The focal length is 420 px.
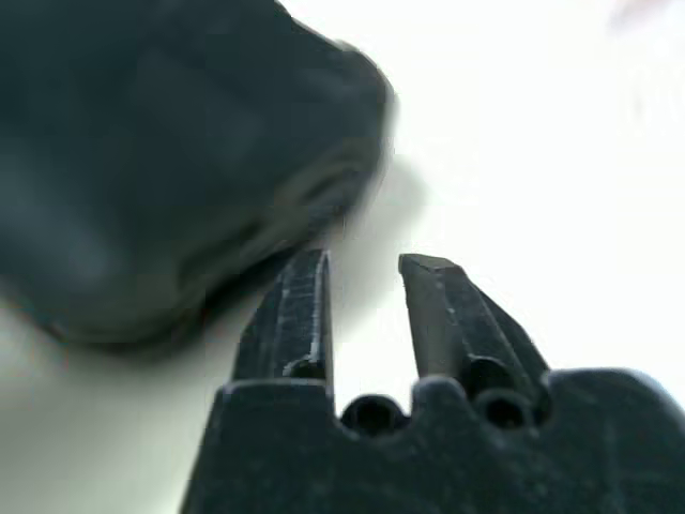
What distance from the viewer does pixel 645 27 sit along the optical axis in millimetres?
291

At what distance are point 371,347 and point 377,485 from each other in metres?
0.117

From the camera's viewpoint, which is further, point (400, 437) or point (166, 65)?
point (166, 65)

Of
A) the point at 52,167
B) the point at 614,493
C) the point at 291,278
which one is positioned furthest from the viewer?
the point at 52,167

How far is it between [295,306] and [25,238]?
0.091 m

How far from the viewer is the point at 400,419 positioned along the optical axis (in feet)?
0.203

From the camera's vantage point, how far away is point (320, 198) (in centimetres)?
16.6

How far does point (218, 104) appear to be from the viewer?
0.426 ft

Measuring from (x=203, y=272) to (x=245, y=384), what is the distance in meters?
0.091

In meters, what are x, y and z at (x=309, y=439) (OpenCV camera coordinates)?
(-0.004, 0.024, 0.054)

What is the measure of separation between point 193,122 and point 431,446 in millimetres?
111

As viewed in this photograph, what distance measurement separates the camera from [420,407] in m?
0.058

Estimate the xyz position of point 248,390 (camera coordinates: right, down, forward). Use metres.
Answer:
(-0.013, 0.019, 0.061)

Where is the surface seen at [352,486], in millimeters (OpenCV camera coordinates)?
(2, 26, 48)

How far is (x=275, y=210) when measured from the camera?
0.481 ft

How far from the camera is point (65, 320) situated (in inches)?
4.99

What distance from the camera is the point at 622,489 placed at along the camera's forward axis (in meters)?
0.047

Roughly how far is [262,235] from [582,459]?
125mm

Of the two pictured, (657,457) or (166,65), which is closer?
(657,457)

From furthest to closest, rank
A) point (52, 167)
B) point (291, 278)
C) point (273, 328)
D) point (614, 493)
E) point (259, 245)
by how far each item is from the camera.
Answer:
point (259, 245), point (52, 167), point (291, 278), point (273, 328), point (614, 493)

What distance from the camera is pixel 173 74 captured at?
127 mm

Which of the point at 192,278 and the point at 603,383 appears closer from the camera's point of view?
the point at 603,383

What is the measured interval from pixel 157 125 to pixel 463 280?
0.318ft
